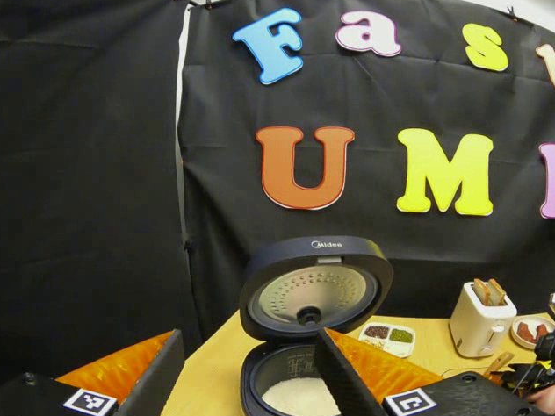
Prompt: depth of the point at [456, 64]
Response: Somewhere near 27.0 in.

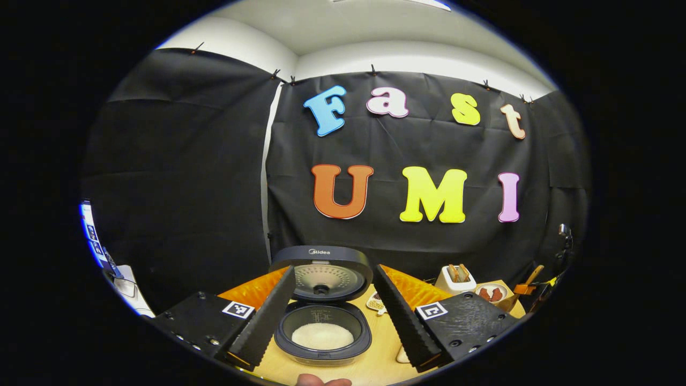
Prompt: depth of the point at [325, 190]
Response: Somewhere near 33.4 in.

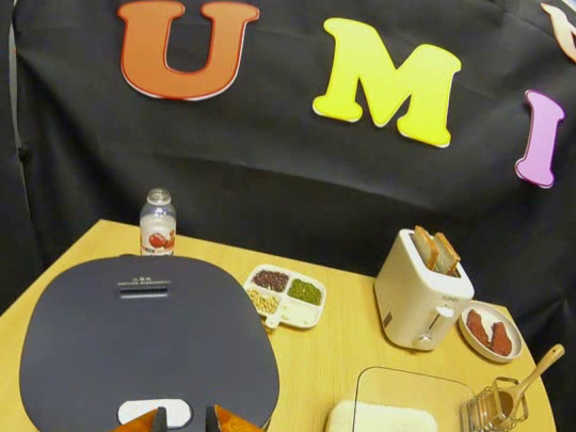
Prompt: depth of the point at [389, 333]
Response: Somewhere near 21.8 in.

